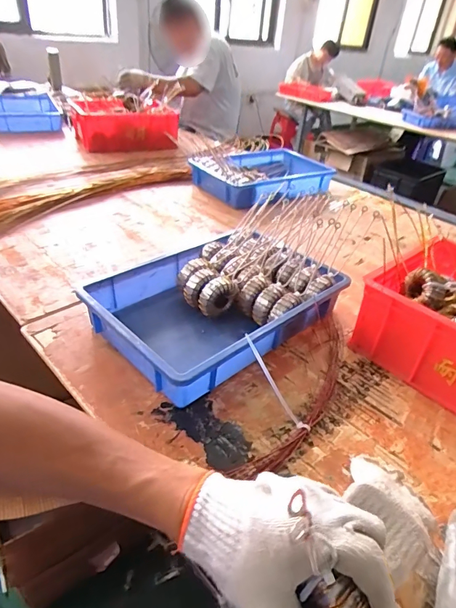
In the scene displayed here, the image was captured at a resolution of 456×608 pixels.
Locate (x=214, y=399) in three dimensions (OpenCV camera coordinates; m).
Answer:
(-0.021, 0.147, 0.620)

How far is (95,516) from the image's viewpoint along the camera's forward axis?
914mm

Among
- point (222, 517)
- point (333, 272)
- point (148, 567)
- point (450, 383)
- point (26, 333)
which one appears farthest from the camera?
point (148, 567)

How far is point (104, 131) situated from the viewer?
162.6cm

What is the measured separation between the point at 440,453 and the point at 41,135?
6.107 ft

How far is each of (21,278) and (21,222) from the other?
0.258 m

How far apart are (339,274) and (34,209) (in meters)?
0.828

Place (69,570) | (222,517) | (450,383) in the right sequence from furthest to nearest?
1. (69,570)
2. (450,383)
3. (222,517)

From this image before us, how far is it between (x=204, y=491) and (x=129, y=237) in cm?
83.3

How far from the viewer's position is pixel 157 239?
1.039m

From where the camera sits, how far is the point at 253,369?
67.8cm

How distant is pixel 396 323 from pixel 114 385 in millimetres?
460

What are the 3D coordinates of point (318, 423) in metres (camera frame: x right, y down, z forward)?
(0.134, 0.176, 0.597)

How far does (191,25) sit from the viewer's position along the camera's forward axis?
1.996 m

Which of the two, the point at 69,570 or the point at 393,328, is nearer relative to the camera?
the point at 393,328

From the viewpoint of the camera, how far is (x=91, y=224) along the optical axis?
1076mm

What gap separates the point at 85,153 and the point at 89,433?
5.023ft

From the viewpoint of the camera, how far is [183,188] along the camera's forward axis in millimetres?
1365

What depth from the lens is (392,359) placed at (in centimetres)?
68.9

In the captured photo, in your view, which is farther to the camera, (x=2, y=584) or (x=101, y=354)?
(x=2, y=584)

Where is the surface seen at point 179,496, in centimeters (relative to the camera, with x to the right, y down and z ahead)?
(-3.7, 14.7, 31.0)

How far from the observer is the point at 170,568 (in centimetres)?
109.9

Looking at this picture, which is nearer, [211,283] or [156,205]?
[211,283]
